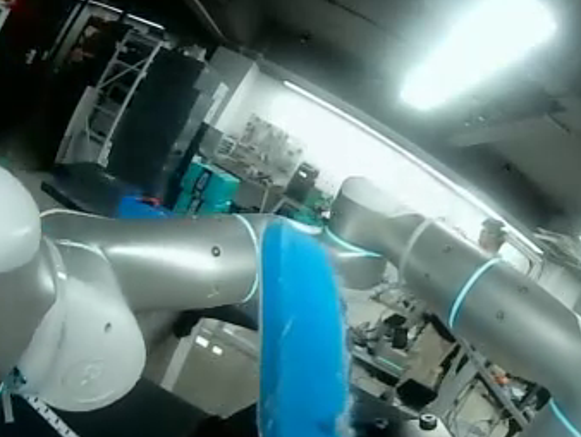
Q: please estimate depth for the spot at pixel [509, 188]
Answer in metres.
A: 3.69 m
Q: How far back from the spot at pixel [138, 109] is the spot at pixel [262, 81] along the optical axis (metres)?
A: 2.27 m
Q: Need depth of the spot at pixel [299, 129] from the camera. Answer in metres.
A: 3.93 m
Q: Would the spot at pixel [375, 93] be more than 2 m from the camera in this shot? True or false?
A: True
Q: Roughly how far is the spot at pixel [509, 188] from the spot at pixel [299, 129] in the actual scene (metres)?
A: 2.52 m
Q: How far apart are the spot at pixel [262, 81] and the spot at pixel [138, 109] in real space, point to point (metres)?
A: 2.52 m
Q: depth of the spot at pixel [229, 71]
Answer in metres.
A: 3.94 m
